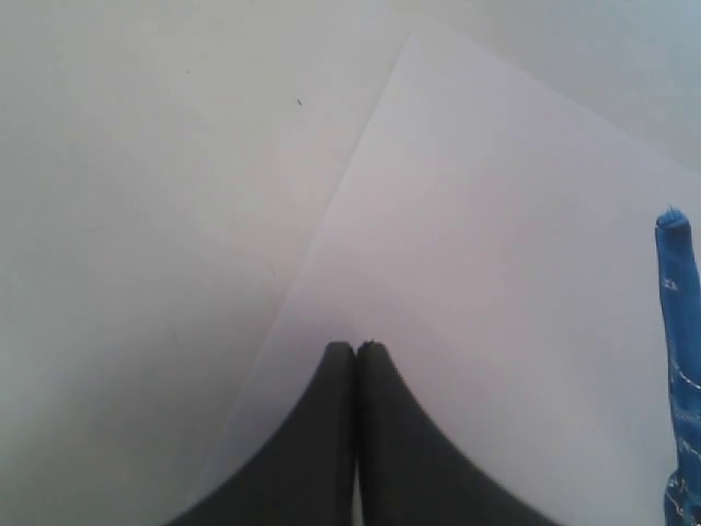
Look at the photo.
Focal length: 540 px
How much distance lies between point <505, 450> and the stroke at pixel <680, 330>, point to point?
Around 80 millimeters, point to point.
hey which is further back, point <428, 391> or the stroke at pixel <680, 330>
My answer is the stroke at pixel <680, 330>.
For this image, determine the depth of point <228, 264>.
Somewhere near 133 millimeters.
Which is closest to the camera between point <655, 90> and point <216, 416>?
Point <216, 416>, it seems.
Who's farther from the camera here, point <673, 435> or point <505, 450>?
Point <673, 435> is more distant.
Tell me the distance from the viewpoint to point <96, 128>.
It's 139 millimeters away.
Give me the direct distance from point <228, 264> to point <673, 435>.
I'd say 135 millimeters.
